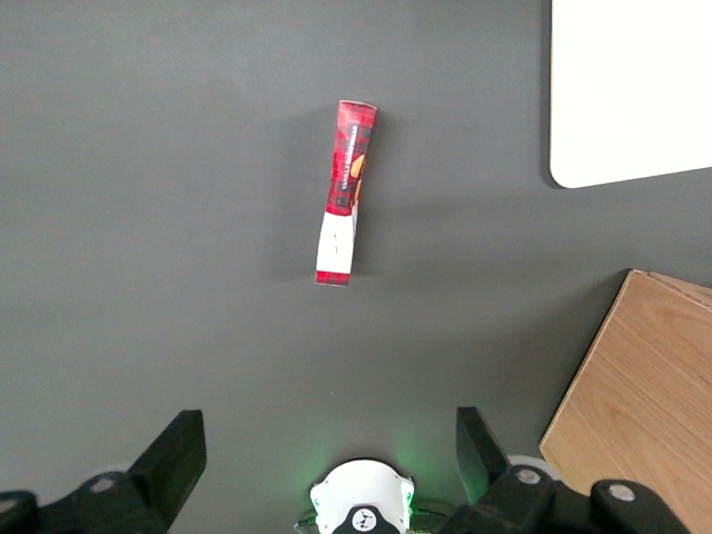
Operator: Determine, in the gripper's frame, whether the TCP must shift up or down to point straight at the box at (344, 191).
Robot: You'd move up.
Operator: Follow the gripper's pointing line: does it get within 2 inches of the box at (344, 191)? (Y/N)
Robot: N
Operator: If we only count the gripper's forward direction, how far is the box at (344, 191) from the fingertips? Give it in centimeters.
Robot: 32.8 centimeters from the fingertips.
